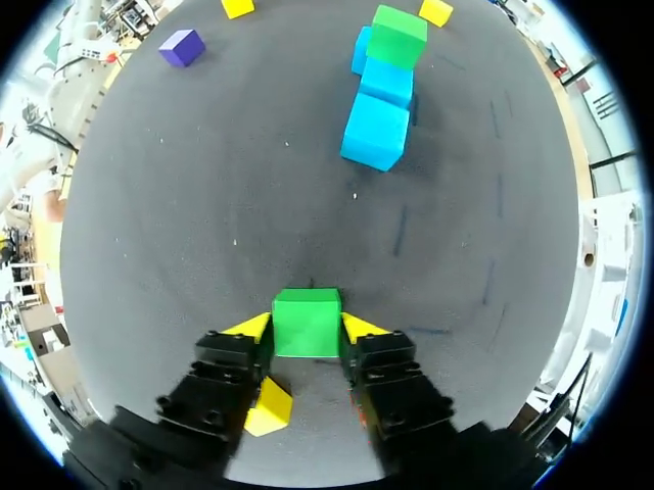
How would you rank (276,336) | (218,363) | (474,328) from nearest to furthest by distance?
1. (218,363)
2. (276,336)
3. (474,328)

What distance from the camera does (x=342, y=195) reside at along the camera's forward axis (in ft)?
0.404

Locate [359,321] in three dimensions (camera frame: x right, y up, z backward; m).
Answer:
(0.021, -0.038, -0.090)

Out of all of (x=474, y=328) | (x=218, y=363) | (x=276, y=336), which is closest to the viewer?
(x=218, y=363)

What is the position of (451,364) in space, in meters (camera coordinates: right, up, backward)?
(0.106, -0.098, -0.117)

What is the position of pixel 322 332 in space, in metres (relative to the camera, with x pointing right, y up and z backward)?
(0.005, -0.043, -0.092)

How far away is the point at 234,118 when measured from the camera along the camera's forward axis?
127 mm

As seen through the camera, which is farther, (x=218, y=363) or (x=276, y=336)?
(x=276, y=336)

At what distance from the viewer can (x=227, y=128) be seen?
12.7cm

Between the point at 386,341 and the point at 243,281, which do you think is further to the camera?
the point at 243,281

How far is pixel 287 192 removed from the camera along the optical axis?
125 millimetres

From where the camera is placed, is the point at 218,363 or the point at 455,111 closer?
the point at 218,363

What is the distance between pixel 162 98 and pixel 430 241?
0.248 m

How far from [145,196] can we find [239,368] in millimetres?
147

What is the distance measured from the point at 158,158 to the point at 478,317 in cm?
27.3

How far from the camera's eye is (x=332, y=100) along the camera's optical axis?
124mm

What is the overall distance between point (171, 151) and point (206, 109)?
0.137 ft

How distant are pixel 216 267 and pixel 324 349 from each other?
0.082 m

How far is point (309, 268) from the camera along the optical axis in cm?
12.3

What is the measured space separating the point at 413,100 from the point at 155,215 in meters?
0.207

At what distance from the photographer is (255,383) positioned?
64 mm

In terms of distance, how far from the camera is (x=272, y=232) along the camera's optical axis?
0.410 ft

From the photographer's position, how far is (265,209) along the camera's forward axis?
125 mm
